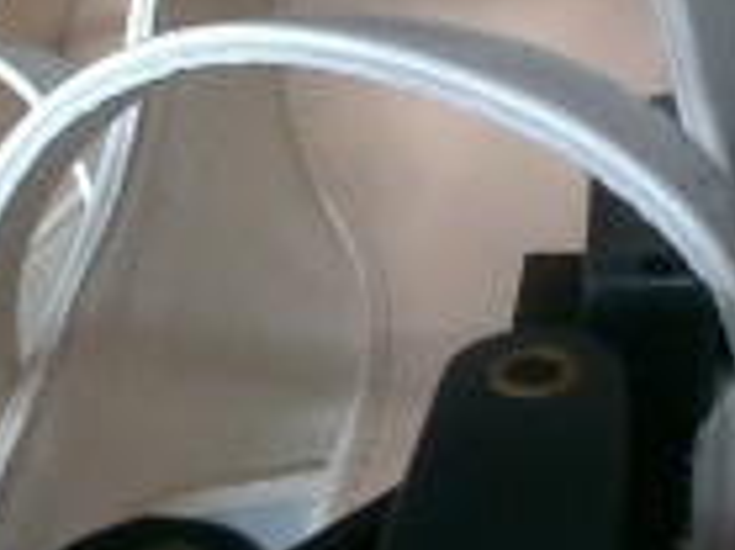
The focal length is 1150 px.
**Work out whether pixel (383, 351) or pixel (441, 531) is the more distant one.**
pixel (383, 351)

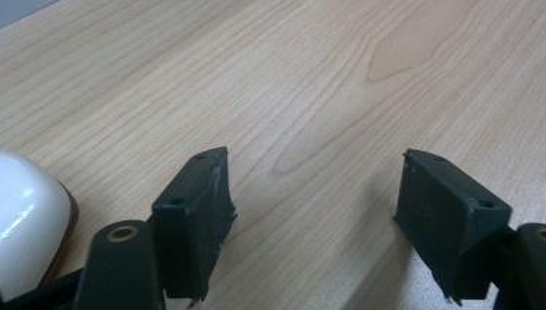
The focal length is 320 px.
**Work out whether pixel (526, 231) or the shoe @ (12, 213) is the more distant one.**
the shoe @ (12, 213)

